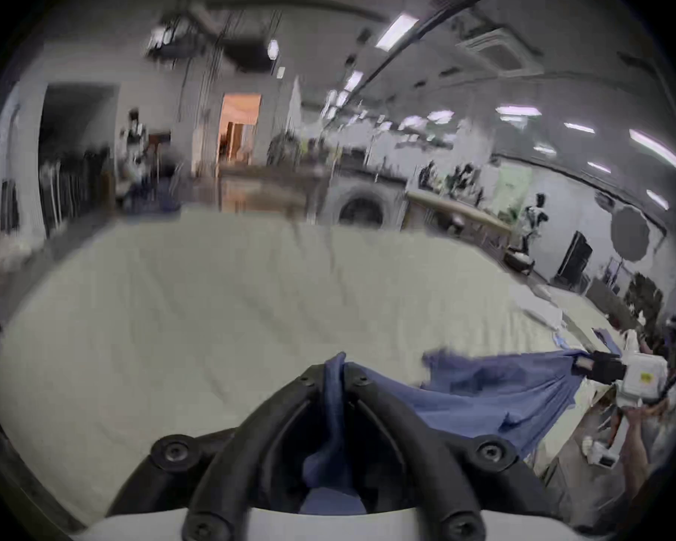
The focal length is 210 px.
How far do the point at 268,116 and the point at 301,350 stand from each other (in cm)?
662.5

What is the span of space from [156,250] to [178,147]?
6.032 metres

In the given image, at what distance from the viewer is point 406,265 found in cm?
79.1

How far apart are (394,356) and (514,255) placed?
428.8 cm

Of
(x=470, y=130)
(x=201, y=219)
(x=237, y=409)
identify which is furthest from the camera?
(x=470, y=130)

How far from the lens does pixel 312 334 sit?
41.9 cm

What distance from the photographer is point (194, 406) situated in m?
0.231

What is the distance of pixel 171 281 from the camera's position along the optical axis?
0.424 m

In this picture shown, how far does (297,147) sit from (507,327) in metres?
1.774

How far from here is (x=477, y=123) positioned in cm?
472.0

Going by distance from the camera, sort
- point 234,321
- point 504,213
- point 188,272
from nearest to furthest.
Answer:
point 234,321 < point 188,272 < point 504,213

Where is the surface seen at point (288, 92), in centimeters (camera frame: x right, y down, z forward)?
(-133.4, -505.7, 453.2)

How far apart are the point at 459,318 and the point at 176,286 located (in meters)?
0.776

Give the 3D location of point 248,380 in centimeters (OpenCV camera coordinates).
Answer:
(-14.5, 18.1, 29.8)

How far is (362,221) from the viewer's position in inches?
65.67

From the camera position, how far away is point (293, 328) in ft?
1.376

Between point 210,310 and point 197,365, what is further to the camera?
point 210,310

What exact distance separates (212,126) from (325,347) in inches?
275.27

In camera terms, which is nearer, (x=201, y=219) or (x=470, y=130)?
(x=201, y=219)

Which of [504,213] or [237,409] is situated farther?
[504,213]

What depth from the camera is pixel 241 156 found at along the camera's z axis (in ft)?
17.465

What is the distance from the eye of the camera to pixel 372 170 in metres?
1.440

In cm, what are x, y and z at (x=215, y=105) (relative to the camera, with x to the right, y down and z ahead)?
(-345.3, -479.5, 420.4)
